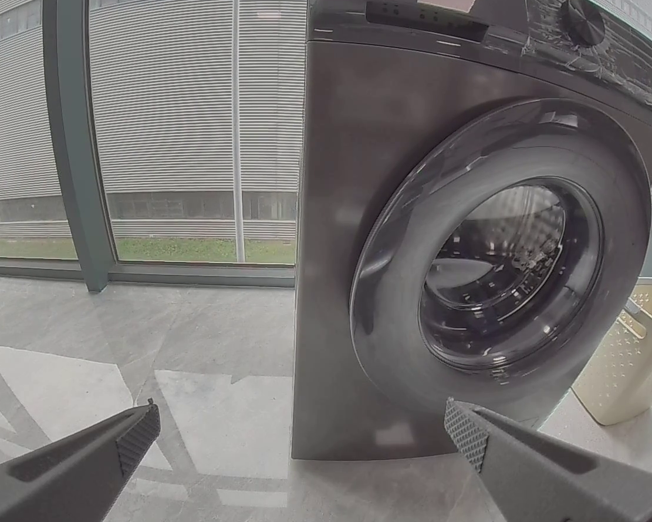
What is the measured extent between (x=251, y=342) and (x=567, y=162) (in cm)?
85.9

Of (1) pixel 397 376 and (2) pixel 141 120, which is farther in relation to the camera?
(2) pixel 141 120

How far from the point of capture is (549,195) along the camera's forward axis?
36.8 centimetres

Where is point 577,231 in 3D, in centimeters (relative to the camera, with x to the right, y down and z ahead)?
(38.1, -4.2, 38.9)

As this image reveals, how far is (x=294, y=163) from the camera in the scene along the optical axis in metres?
1.026

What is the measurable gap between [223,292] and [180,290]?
174 millimetres

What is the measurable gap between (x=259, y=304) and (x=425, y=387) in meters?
0.738

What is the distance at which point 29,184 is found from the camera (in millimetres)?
895

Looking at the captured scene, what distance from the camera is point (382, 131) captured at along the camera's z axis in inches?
11.02

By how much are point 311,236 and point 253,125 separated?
78.4cm

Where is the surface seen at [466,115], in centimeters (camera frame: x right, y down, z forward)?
(14.4, -14.5, 27.6)

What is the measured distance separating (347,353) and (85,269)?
3.592 ft

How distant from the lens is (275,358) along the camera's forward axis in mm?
841

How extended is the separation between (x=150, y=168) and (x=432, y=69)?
1037mm

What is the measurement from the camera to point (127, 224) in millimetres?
1053

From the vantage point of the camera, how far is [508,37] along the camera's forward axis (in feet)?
0.761

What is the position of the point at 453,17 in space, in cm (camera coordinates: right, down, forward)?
(12.3, -22.1, 22.3)

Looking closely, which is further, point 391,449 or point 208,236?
point 208,236

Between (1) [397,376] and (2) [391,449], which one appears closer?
(1) [397,376]

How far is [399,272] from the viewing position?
1.048 ft

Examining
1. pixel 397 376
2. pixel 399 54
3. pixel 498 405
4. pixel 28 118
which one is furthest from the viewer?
pixel 28 118

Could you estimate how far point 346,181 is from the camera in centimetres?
30.3

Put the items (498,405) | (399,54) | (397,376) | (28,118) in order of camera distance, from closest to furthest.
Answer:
(399,54) → (397,376) → (498,405) → (28,118)
